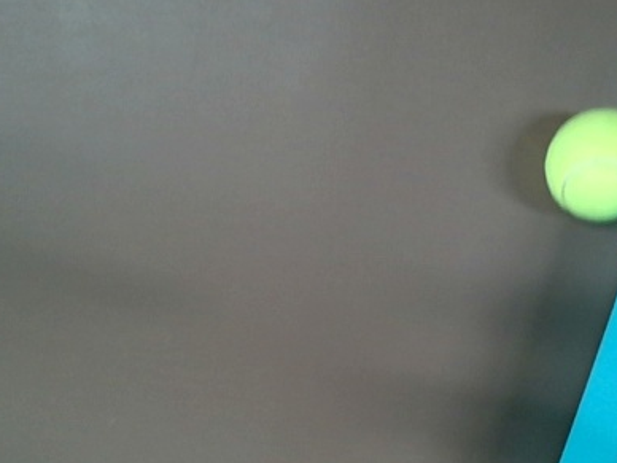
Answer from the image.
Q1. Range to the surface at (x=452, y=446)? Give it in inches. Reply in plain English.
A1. Measured from the camera, the surface at (x=452, y=446) is 17.6 inches away.

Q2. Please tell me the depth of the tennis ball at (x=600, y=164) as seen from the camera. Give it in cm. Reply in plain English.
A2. The z-distance from the camera to the tennis ball at (x=600, y=164) is 34.4 centimetres.

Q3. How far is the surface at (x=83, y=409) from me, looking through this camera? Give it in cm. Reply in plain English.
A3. Measured from the camera, the surface at (x=83, y=409) is 47.4 centimetres away.

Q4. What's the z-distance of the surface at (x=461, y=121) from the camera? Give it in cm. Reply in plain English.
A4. The z-distance from the camera to the surface at (x=461, y=121) is 41.3 centimetres.

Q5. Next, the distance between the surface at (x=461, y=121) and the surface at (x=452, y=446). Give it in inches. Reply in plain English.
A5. In the real scene, the surface at (x=461, y=121) and the surface at (x=452, y=446) are separated by 9.4 inches, point to point.

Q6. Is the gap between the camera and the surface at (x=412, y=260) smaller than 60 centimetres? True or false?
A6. true

